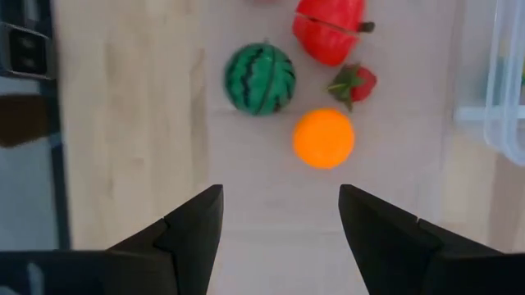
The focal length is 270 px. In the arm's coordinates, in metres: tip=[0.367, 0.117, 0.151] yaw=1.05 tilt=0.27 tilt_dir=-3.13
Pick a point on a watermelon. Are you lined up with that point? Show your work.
Watermelon: pixel (259, 72)
Where the gripper would land: (293, 152)
Error right in the image ≈ -0.026 m
Error up in the image ≈ 0.065 m
Image right, in the arm's axes = (cos(yaw), sin(yaw)) = (cos(1.05), sin(1.05)) = (0.498, 0.867)
Image up, in the arm's axes = (-sin(yaw), cos(yaw)) = (-0.867, 0.498)
Move = error right × image right + error up × image up = -0.026 × (0.498, 0.867) + 0.065 × (-0.867, 0.498) = (-0.069, 0.010) m
New position = tip + move = (0.367, 0.117) + (-0.069, 0.010) = (0.298, 0.127) m
Length of the move = √((-0.069)² + 0.010²) = 0.070 m
Lined up (within 0.02 m)? 0.070 ≥ 0.02, so no
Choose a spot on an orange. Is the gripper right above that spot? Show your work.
Orange: pixel (323, 133)
Where the gripper would land: (293, 152)
Error right in the image ≈ 0.025 m
Error up in the image ≈ 0.018 m
Image right, in the arm's axes = (cos(yaw), sin(yaw)) = (cos(1.05), sin(1.05)) = (0.498, 0.867)
Image up, in the arm's axes = (-sin(yaw), cos(yaw)) = (-0.867, 0.498)
Move = error right × image right + error up × image up = 0.025 × (0.498, 0.867) + 0.018 × (-0.867, 0.498) = (-0.003, 0.031) m
New position = tip + move = (0.367, 0.117) + (-0.003, 0.031) = (0.364, 0.148) m
Length of the move = √((-0.003)² + 0.031²) = 0.031 m
Lined up (within 0.02 m)? 0.031 ≥ 0.02, so no
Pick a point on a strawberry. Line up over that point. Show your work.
Strawberry: pixel (350, 88)
Where the gripper would land: (293, 152)
Error right in the image ≈ 0.048 m
Error up in the image ≈ 0.055 m
Image right, in the arm's axes = (cos(yaw), sin(yaw)) = (cos(1.05), sin(1.05)) = (0.498, 0.867)
Image up, in the arm's axes = (-sin(yaw), cos(yaw)) = (-0.867, 0.498)
Move = error right × image right + error up × image up = 0.048 × (0.498, 0.867) + 0.055 × (-0.867, 0.498) = (-0.024, 0.069) m
New position = tip + move = (0.367, 0.117) + (-0.024, 0.069) = (0.343, 0.186) m
Length of the move = √((-0.024)² + 0.069²) = 0.073 m
Lined up before the move (within 0.02 m)? 0.073 ≥ 0.02, so no
